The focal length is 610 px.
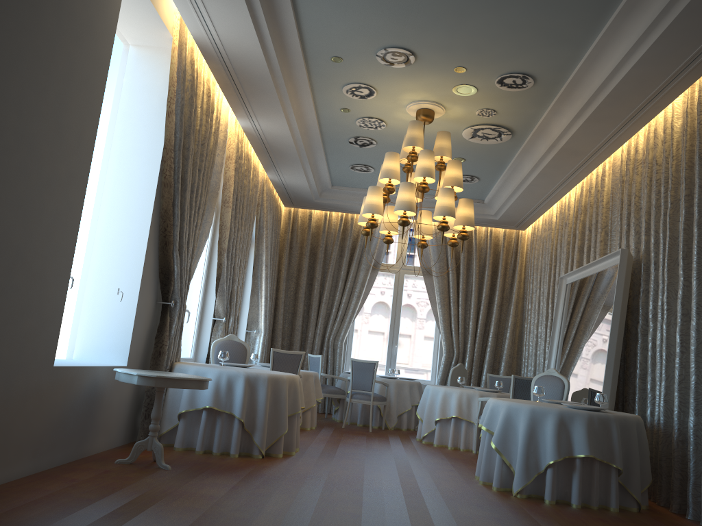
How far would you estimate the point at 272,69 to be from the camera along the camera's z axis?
669 centimetres

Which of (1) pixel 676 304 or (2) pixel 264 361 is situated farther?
(2) pixel 264 361

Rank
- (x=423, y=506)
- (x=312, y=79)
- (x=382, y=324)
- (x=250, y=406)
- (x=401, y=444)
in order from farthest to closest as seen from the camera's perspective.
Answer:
(x=382, y=324), (x=401, y=444), (x=312, y=79), (x=250, y=406), (x=423, y=506)

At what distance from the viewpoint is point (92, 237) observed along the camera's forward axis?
605 cm

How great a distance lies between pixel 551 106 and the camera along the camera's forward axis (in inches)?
284

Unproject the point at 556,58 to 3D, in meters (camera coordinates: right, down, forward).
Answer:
(2.10, -2.09, 6.22)

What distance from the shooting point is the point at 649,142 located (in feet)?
23.2

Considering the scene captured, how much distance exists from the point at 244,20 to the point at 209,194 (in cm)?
257

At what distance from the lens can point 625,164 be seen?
7.61 m

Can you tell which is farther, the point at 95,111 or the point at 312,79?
the point at 312,79

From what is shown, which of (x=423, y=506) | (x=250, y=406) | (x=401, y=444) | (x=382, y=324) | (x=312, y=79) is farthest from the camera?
(x=382, y=324)

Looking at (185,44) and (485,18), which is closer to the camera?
(485,18)

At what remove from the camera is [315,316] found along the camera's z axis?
1217 cm

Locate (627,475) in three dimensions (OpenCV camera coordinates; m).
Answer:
(2.50, 1.93, 5.50)

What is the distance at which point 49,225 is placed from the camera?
13.9 feet

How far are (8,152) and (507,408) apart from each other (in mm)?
4676

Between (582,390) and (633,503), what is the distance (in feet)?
6.88

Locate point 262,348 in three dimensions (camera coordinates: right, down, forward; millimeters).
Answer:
(-1585, 1535, 10936)

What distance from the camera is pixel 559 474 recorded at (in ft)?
18.1

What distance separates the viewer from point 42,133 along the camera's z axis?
13.2 ft

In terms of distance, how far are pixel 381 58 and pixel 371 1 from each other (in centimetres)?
102

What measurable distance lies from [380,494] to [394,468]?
143 cm

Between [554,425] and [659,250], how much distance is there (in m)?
2.38
